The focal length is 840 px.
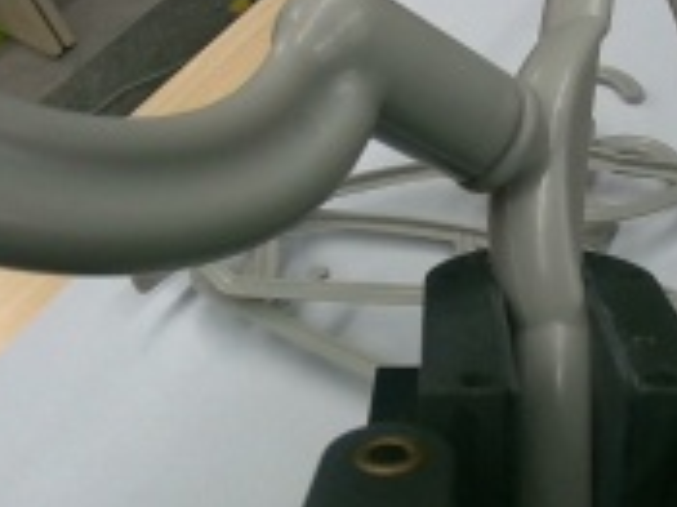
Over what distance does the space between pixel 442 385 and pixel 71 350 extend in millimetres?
395

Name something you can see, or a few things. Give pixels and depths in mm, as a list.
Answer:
- curved hook (32,164): 60 mm

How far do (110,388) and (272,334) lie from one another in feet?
0.268

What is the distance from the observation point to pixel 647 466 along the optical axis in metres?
0.073

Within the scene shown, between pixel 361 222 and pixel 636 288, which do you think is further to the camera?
pixel 361 222

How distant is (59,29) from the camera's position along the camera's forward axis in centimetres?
174.6

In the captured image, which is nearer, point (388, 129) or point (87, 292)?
point (388, 129)

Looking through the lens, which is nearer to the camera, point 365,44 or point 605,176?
point 365,44

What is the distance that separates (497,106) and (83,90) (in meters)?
1.689

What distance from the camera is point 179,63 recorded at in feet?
5.427

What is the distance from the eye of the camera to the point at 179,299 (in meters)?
0.444

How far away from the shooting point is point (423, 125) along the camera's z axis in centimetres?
8.3

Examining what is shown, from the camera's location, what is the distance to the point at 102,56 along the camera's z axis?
5.659 feet

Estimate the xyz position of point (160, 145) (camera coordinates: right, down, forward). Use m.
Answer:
(-0.013, -0.008, 0.065)

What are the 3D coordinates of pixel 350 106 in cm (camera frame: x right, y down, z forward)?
(0.1, -1.3, 7.5)

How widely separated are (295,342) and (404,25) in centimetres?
32.1

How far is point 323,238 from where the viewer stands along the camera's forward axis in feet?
1.453

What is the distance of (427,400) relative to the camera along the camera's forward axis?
0.076 meters
